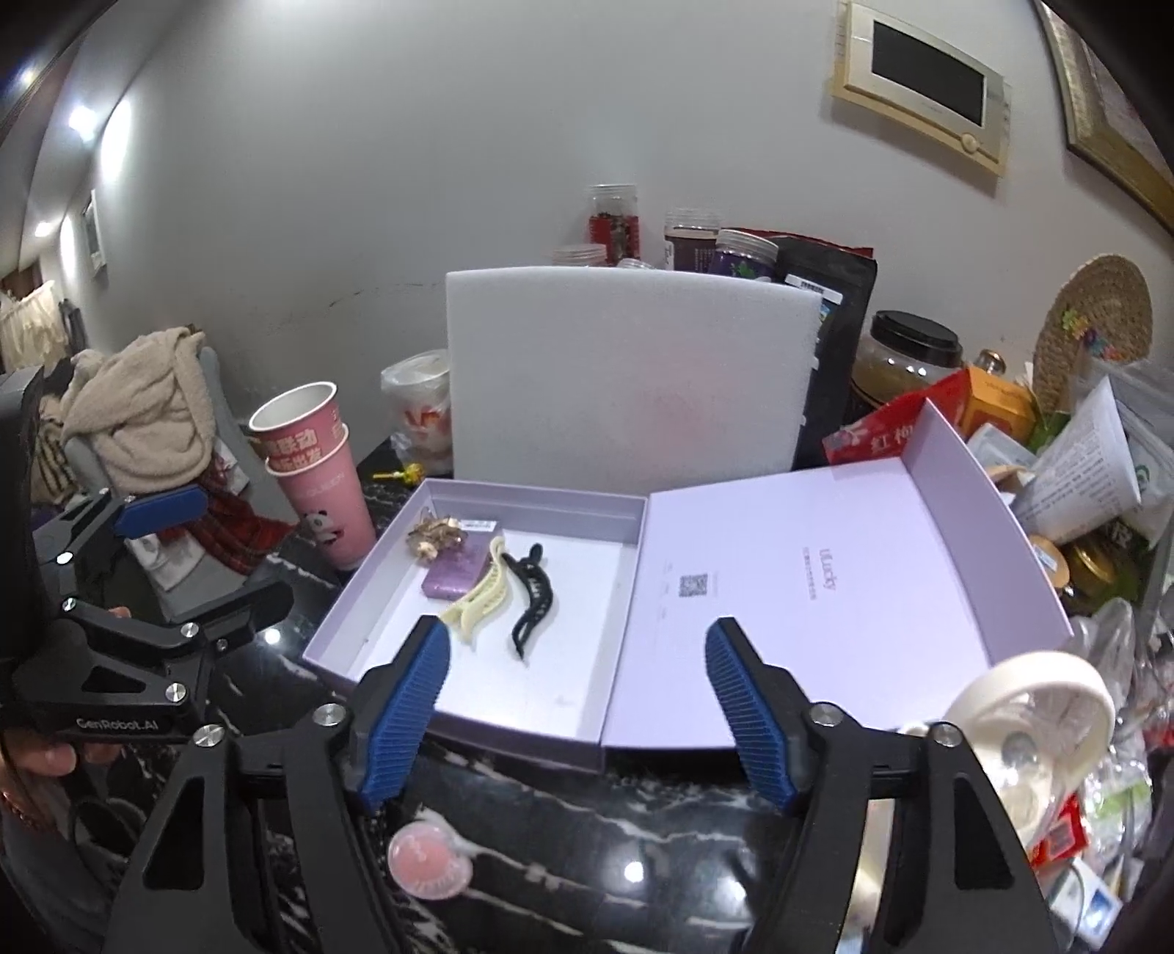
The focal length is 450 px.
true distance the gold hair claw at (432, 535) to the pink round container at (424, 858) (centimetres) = 27.2
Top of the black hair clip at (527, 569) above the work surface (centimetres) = 2.4
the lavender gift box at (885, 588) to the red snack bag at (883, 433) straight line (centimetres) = 14.1
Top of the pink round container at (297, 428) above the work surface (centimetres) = 17.5
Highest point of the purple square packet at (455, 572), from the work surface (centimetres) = 2.0
